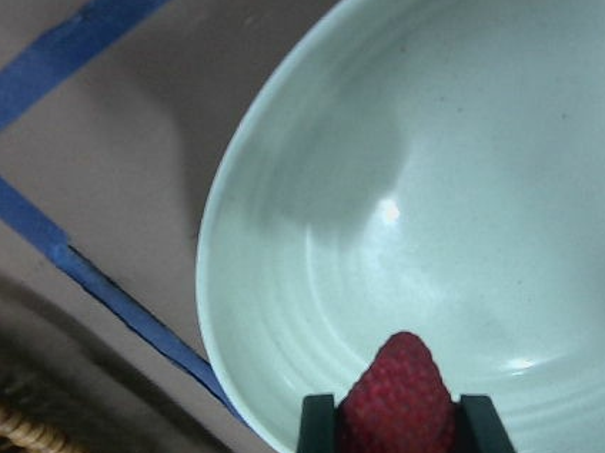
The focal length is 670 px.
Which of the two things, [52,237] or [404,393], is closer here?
[404,393]

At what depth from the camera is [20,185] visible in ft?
0.575

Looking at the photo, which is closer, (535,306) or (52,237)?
(52,237)

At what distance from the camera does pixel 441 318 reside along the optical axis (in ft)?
0.674

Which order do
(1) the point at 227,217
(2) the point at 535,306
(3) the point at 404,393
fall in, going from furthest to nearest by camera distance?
(2) the point at 535,306 → (1) the point at 227,217 → (3) the point at 404,393

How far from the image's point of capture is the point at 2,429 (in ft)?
0.553

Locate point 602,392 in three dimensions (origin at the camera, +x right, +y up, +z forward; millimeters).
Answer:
(106, -59, 226)

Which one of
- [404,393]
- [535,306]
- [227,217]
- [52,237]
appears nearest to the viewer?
[404,393]

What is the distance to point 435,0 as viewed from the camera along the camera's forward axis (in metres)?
0.143

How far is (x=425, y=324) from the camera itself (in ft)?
0.675

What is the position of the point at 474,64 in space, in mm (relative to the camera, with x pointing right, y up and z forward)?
(41, 39, 159)

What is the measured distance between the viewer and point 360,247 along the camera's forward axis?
0.610 feet

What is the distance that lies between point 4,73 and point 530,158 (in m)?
0.132

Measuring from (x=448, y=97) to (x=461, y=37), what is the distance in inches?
0.62

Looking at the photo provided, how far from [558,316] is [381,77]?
0.107 m

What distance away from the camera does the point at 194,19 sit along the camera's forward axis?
156 mm

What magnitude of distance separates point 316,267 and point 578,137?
79mm

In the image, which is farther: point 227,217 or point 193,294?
point 193,294

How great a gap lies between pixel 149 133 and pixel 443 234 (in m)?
0.084

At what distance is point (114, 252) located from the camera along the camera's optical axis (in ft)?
0.618

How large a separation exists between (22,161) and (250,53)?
63mm

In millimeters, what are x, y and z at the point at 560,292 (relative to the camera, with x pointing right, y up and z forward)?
(82, -21, 206)

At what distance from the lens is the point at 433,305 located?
0.663ft
